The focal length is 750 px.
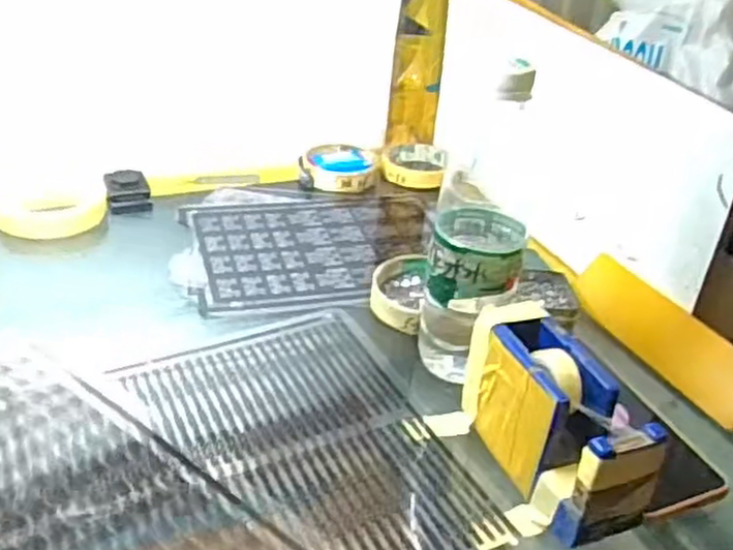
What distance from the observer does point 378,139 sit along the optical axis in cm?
92.2

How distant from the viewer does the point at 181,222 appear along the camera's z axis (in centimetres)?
73.3

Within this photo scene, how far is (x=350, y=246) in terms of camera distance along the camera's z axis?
0.709 metres

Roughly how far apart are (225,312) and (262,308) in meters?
0.029

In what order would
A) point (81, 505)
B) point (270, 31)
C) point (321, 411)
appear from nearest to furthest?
point (81, 505) < point (321, 411) < point (270, 31)

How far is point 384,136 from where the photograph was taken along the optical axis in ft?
3.029

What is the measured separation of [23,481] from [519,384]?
291 millimetres

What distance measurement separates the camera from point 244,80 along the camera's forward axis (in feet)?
2.996

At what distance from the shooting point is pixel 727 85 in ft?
2.080

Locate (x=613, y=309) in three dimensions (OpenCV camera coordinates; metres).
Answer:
(0.212, 0.030, 0.636)

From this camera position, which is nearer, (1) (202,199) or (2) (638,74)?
(2) (638,74)

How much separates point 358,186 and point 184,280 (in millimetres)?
257

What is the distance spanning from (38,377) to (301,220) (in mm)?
307

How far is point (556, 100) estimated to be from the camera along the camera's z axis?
2.257 ft

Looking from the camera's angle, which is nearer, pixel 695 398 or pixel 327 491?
pixel 327 491

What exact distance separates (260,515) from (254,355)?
151 mm

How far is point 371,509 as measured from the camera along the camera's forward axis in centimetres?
43.9

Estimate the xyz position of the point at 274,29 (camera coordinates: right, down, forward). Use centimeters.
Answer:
(-10.8, -28.9, 88.8)

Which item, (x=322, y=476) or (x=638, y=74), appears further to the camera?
(x=638, y=74)

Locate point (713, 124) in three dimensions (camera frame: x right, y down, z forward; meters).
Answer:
(0.249, -0.108, 0.529)

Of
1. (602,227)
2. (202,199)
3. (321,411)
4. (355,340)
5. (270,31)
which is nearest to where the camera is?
(321,411)

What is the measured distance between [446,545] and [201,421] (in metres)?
0.178

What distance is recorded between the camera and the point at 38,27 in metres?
0.830
